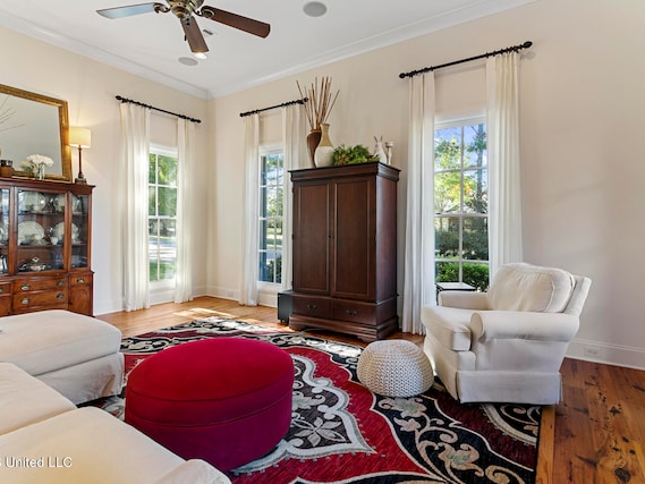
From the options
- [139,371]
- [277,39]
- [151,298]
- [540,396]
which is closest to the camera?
[139,371]

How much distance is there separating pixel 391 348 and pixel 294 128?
3515 mm

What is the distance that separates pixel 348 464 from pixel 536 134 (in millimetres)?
3259

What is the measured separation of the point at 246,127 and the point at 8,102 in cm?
273

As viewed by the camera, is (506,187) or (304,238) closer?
(506,187)

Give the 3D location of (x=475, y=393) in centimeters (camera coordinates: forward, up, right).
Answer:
(223, -96, 97)

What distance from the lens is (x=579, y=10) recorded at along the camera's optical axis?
10.3 feet

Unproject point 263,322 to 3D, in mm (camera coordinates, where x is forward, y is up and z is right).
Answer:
(4418, -991, -721)

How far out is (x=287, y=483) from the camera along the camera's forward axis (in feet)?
5.17

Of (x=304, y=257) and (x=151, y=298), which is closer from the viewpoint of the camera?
(x=304, y=257)

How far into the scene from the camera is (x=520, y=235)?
3.31 meters

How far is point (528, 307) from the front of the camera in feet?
7.63

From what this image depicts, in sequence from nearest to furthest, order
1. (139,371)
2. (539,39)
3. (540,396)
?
(139,371)
(540,396)
(539,39)

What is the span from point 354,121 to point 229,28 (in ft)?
5.82

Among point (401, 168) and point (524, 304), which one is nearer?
point (524, 304)

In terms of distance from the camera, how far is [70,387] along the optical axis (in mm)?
2180

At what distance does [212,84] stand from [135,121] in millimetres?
1419

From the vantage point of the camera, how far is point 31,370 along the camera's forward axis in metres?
1.99

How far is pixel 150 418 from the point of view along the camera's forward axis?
158 centimetres

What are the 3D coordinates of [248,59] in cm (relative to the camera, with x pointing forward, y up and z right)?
(490, 249, -100)

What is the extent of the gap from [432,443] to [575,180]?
267 cm

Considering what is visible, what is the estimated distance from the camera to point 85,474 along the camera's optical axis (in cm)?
91

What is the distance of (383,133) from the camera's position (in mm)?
4289
